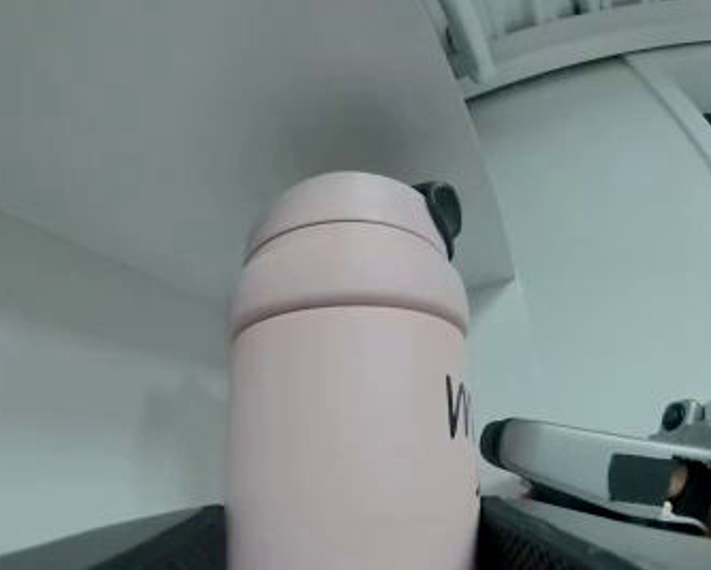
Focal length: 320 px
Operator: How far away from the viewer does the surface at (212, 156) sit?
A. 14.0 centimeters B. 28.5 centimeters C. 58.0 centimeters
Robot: A
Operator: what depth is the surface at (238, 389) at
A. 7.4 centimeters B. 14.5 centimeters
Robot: A
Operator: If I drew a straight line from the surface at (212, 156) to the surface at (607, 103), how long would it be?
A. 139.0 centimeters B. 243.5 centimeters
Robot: A
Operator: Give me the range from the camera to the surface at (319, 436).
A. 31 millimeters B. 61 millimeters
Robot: B
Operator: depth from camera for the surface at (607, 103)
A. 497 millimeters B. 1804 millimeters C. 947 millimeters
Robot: C
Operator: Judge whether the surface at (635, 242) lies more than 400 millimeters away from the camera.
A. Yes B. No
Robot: A
